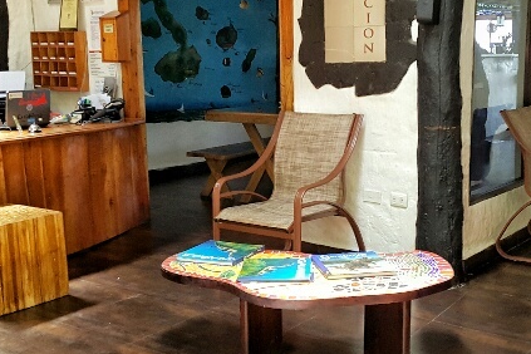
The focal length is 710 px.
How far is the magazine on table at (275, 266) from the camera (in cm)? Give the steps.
Edges: (240, 268), (312, 268)
Real span ~ 29.8 cm
Span in pixels = 312 - 240 = 72 px
Distance from the camera = focal length * real span / span in pixels = 710 * 29.8 / 72 = 293.9 cm
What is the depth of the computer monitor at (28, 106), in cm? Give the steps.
Edges: (5, 108), (51, 108)
Real span ~ 29.4 cm
Span in pixels = 51 - 5 = 46 px
Distance from the camera = focal length * real span / span in pixels = 710 * 29.4 / 46 = 453.8 cm
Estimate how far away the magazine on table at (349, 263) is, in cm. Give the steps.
Edges: (316, 267), (394, 263)
Real span ~ 32.7 cm
Span in pixels = sqrt((394 - 316)**2 + (267 - 263)**2) = 78 px
Distance from the camera = focal length * real span / span in pixels = 710 * 32.7 / 78 = 297.7 cm
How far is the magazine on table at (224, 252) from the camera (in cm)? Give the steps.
Edges: (175, 256), (263, 247)
Real span ~ 40.0 cm
Span in pixels = sqrt((263 - 175)**2 + (256 - 247)**2) = 88 px
Distance from the camera = focal length * real span / span in pixels = 710 * 40.0 / 88 = 322.7 cm
